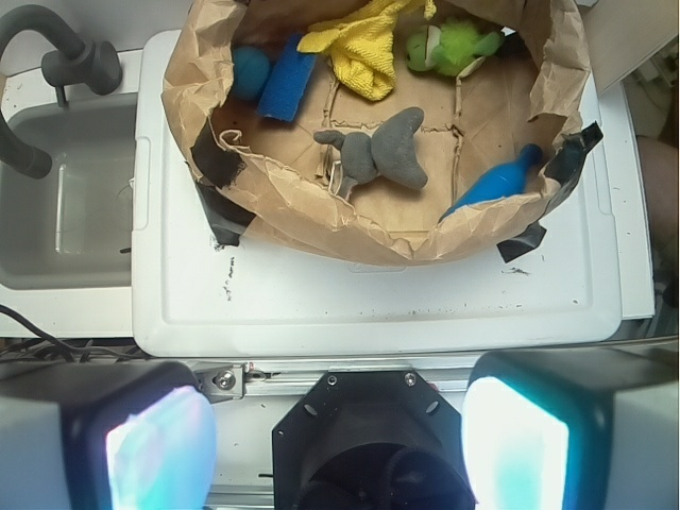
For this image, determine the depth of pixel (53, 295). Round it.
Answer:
0.30 meters
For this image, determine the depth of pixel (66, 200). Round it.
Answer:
0.34 meters
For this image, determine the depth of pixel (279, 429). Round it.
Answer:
0.25 meters
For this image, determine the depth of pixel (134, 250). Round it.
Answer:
0.29 meters
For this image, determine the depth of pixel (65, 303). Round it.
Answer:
0.30 meters
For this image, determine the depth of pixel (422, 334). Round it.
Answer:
0.28 meters
